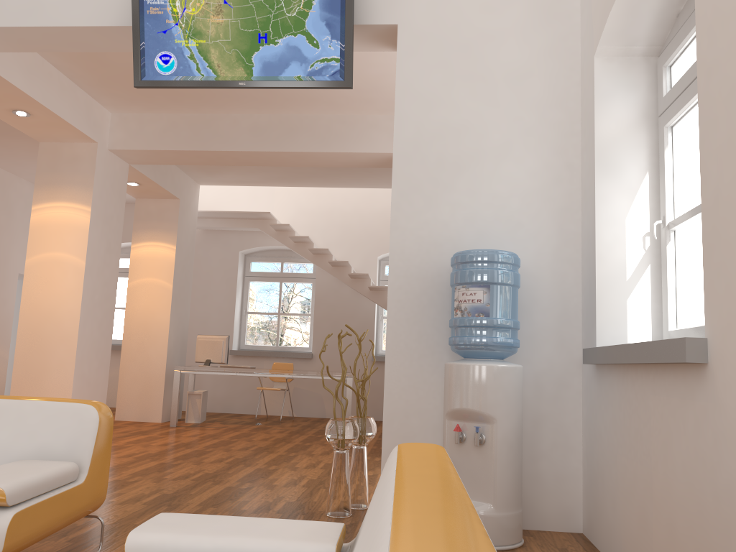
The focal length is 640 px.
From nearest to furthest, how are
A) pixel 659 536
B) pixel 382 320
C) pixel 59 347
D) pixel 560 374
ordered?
pixel 659 536 → pixel 560 374 → pixel 59 347 → pixel 382 320

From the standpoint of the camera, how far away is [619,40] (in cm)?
344

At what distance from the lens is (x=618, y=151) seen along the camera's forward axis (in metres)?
3.47

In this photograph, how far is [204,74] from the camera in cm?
399

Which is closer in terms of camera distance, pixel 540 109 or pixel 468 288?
pixel 468 288

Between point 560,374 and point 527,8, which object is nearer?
point 560,374

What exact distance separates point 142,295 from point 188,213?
1.32 meters

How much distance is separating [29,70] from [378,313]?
6433 mm

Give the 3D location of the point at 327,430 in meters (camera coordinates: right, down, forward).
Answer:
(-0.24, 0.90, 3.69)

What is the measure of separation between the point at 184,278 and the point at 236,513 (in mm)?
5792

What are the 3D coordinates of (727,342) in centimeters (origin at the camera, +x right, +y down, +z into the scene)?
(107, 20, 189)

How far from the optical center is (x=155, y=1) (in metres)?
3.96

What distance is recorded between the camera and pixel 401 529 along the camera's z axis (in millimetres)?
829

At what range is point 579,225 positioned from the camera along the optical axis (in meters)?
3.73

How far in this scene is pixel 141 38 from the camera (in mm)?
3993

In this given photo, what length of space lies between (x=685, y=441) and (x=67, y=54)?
18.1 feet

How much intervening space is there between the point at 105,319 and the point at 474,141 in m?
4.67

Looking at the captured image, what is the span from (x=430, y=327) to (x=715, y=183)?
1.96 meters

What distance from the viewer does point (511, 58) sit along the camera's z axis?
12.8 feet

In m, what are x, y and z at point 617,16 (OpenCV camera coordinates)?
(1.29, -1.34, 3.29)

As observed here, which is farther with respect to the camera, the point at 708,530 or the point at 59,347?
the point at 59,347

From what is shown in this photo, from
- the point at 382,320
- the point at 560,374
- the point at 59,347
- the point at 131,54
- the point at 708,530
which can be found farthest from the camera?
the point at 382,320

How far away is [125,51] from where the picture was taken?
14.8 ft
